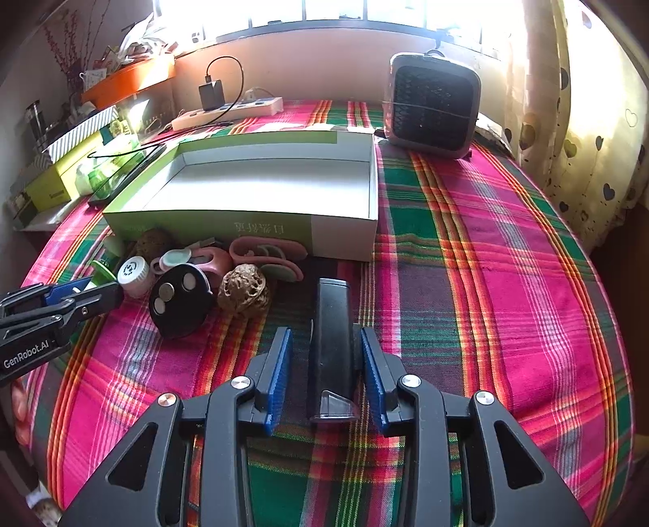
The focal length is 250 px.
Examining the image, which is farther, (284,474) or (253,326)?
(253,326)

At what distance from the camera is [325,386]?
9.1 cm

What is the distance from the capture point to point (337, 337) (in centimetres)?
10.5

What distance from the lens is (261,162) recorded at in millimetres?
253

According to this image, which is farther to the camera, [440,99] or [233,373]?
[440,99]

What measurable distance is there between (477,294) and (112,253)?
0.950 ft

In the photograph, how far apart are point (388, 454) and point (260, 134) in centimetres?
29.2

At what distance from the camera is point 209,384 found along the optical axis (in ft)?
0.364

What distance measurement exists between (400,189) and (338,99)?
42.3cm

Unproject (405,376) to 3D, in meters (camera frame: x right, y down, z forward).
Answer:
(0.028, 0.036, 0.077)

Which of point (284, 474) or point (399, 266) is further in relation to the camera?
point (399, 266)

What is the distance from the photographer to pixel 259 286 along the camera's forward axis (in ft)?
0.415

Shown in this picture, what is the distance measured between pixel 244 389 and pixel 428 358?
94 mm

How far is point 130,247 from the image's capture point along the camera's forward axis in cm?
18.0

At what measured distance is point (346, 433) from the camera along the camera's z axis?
9.7 cm

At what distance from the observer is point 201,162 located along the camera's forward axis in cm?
26.8

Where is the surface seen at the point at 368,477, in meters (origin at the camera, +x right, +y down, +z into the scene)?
(0.021, 0.091, 0.082)

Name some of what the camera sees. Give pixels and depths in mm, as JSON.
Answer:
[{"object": "black rectangular case", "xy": [331, 349], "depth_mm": 101}]
